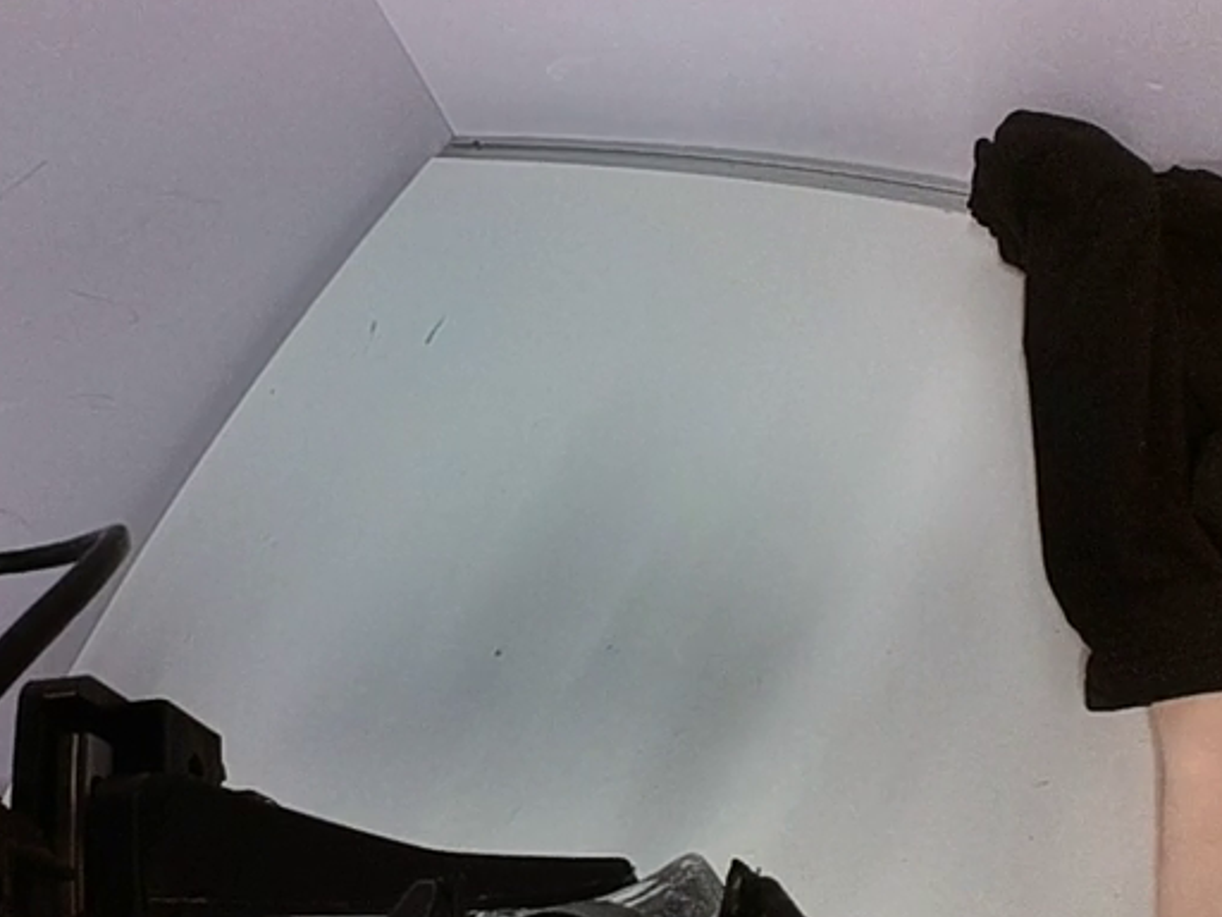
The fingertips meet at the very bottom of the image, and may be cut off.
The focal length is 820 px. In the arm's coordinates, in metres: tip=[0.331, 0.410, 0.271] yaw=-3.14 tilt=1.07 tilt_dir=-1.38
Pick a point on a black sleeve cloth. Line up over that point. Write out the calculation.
Black sleeve cloth: pixel (1204, 447)
Going straight down, the gripper lands at: (671, 914)
Error right in the image ≈ 0.211 m
Error up in the image ≈ 0.171 m
Image right, in the arm's axes = (cos(yaw), sin(yaw)) = (cos(-3.14), sin(-3.14)) = (-1.000, -0.002)
Image up, in the arm's axes = (-sin(yaw), cos(yaw)) = (0.002, -1.000)
Move = error right × image right + error up × image up = 0.211 × (-1.000, -0.002) + 0.171 × (0.002, -1.000) = (-0.211, -0.171) m
New position = tip + move = (0.331, 0.410) + (-0.211, -0.171) = (0.120, 0.239) m
Length of the move = √((-0.211)² + (-0.171)²) = 0.272 m
Lined up already (within 0.02 m)? 0.272 ≥ 0.02, so no
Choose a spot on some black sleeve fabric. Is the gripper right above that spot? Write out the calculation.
Black sleeve fabric: pixel (1068, 201)
Going straight down, the gripper lands at: (671, 914)
Error right in the image ≈ 0.191 m
Error up in the image ≈ 0.312 m
Image right, in the arm's axes = (cos(yaw), sin(yaw)) = (cos(-3.14), sin(-3.14)) = (-1.000, -0.002)
Image up, in the arm's axes = (-sin(yaw), cos(yaw)) = (0.002, -1.000)
Move = error right × image right + error up × image up = 0.191 × (-1.000, -0.002) + 0.312 × (0.002, -1.000) = (-0.190, -0.312) m
New position = tip + move = (0.331, 0.410) + (-0.190, -0.312) = (0.141, 0.098) m
Length of the move = √((-0.190)² + (-0.312)²) = 0.365 m
Lined up (within 0.02 m)? 0.365 ≥ 0.02, so no
